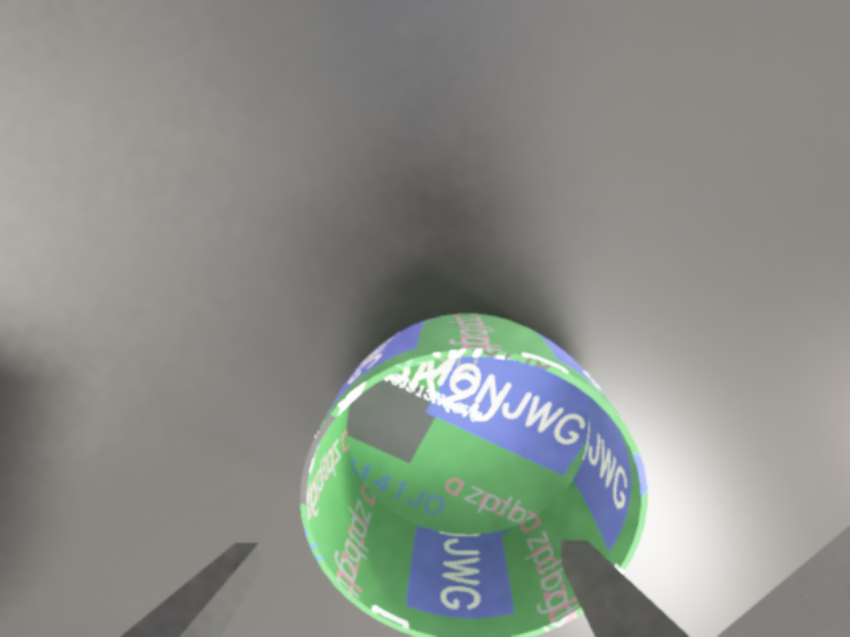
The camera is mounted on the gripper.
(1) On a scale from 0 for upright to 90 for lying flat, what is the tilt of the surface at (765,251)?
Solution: 90 degrees.
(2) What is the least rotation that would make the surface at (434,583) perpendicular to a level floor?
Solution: 4 degrees.
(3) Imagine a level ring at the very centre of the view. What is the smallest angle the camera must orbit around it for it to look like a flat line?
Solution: 73 degrees.
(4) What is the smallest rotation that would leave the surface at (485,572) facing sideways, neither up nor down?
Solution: 6 degrees.
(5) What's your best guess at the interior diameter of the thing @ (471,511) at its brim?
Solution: 4.1 inches.
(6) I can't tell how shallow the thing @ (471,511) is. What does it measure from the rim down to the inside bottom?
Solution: 1.9 inches.
